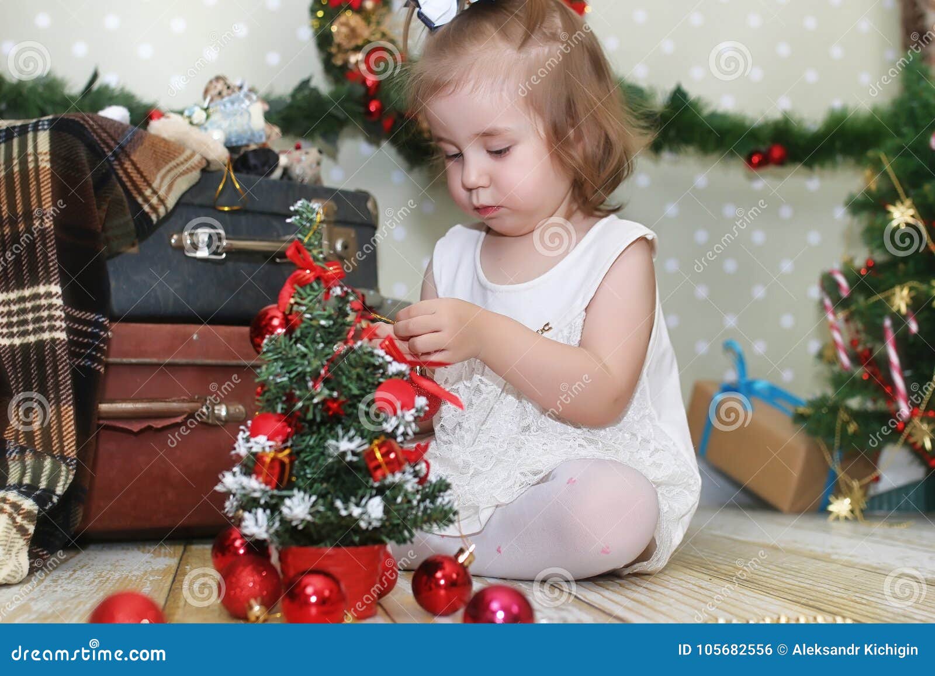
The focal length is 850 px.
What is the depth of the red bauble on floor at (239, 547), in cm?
77.6
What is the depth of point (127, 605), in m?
0.638
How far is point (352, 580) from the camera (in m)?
0.725
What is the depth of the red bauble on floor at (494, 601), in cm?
65.2
